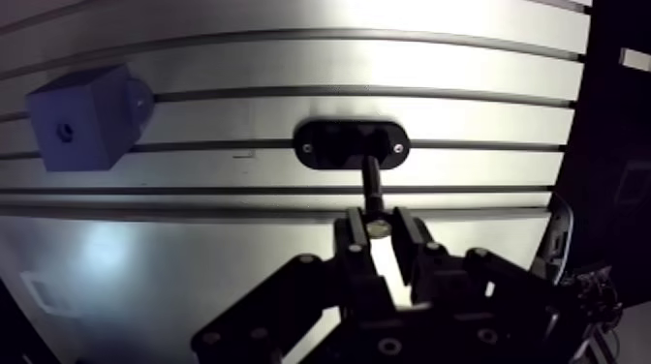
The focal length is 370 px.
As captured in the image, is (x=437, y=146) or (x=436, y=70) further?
(x=437, y=146)

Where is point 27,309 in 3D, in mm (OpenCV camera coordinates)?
(-493, 215, 481)

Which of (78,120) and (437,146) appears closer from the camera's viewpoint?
(78,120)

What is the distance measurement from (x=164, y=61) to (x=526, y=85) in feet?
1.09

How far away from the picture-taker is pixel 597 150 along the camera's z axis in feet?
4.44

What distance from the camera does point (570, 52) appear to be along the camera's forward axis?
0.938 feet

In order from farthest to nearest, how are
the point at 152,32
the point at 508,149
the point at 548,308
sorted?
the point at 508,149 → the point at 152,32 → the point at 548,308

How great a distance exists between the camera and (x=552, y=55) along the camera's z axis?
0.29 meters

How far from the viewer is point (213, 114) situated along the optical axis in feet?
1.06

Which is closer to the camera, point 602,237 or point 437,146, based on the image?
point 437,146

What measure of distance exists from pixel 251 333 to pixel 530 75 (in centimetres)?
33.1

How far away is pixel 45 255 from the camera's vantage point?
1.339 feet

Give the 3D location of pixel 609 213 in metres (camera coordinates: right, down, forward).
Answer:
(1.621, 0.150, 1.536)

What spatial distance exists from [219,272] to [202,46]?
0.808 feet

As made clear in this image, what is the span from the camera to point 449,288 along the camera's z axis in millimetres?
104

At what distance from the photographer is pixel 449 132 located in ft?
1.08

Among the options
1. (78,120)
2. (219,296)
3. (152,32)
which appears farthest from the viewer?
(219,296)

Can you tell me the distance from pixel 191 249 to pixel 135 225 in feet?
0.23

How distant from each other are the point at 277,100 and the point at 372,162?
0.15m

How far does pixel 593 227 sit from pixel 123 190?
83.60 inches

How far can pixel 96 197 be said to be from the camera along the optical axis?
374mm

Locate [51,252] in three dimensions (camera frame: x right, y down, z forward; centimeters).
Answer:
(-34.8, 8.9, 40.4)

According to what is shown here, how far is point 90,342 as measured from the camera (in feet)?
1.67
